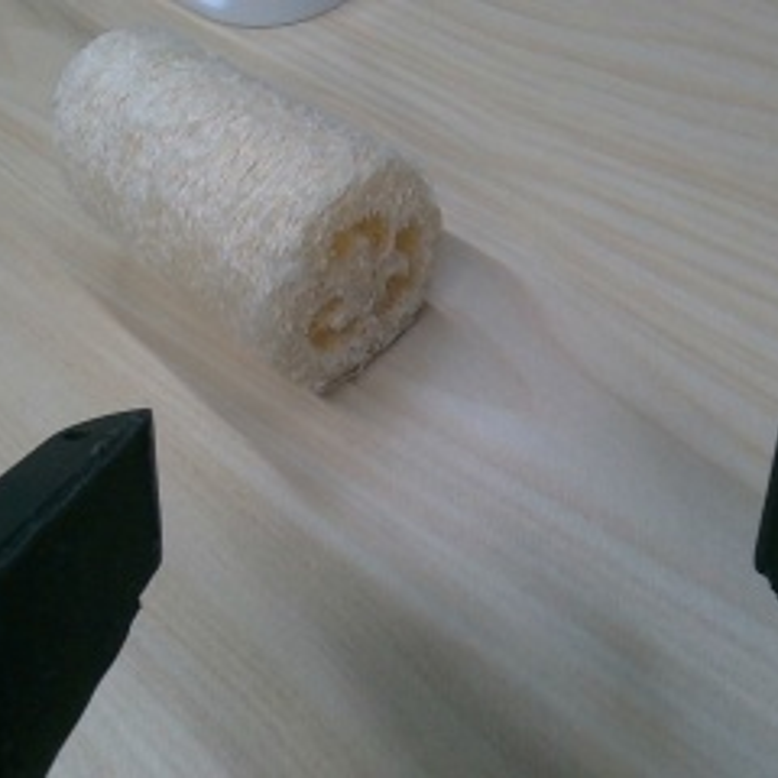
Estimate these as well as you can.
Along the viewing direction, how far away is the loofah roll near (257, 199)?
Around 12.2cm.
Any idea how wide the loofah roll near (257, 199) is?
My estimate is 4.3cm.
